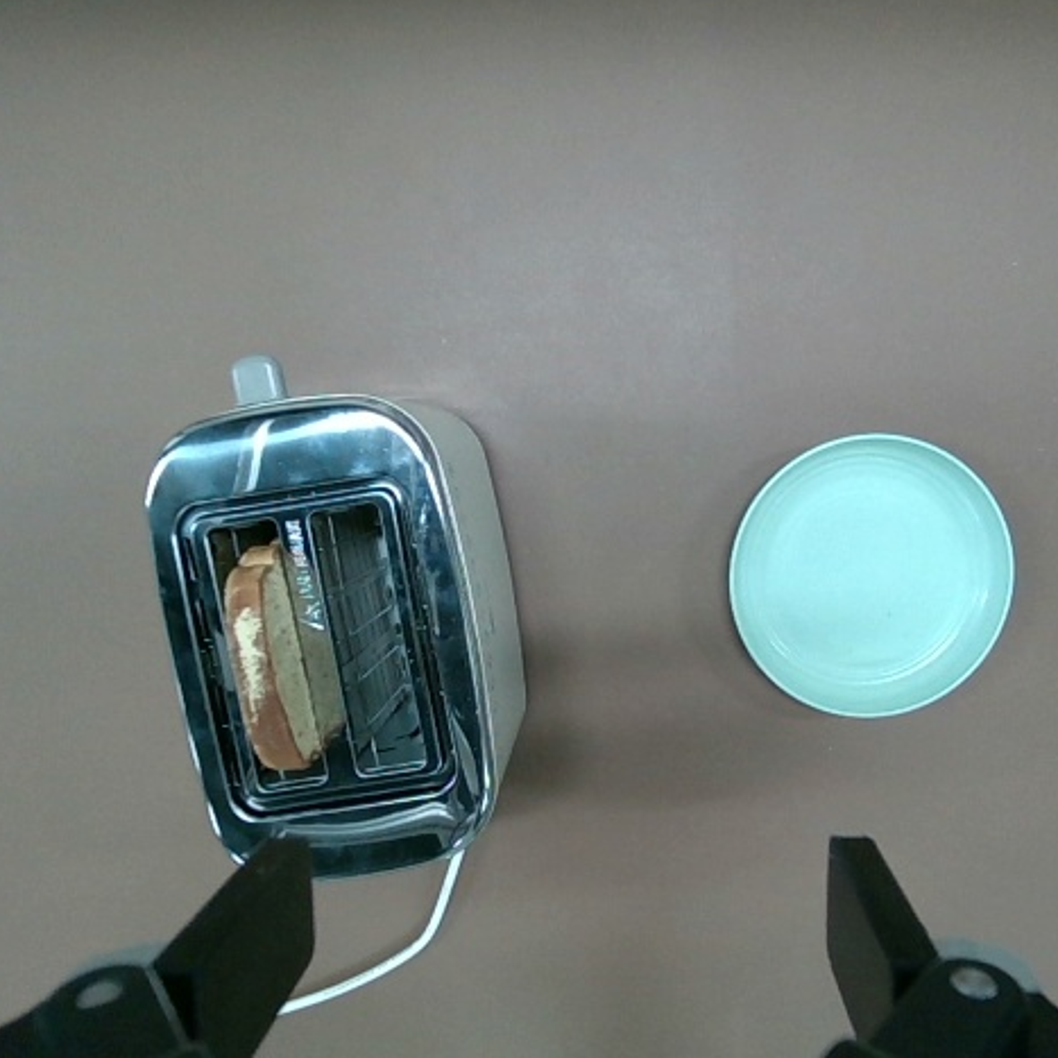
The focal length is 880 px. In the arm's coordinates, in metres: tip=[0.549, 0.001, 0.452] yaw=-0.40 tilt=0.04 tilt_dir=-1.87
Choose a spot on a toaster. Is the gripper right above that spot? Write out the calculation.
Toaster: pixel (372, 490)
Where the gripper would land: (611, 529)
Offset right in the image ≈ -0.114 m
Offset up in the image ≈ 0.046 m
Image right, in the arm's axes = (cos(yaw), sin(yaw)) = (cos(-0.40), sin(-0.40)) = (0.921, -0.389)
Image up, in the arm's axes = (-sin(yaw), cos(yaw)) = (0.389, 0.921)
Move = offset right · image right + offset up · image up = -0.114 · (0.921, -0.389) + 0.046 · (0.389, 0.921) = (-0.087, 0.087) m
Target = tip + move = (0.549, 0.001) + (-0.087, 0.087) = (0.462, 0.088) m
Length of the move = √((-0.087)² + 0.087²) = 0.123 m
Lined up (within 0.02 m)? 0.123 ≥ 0.02, so no
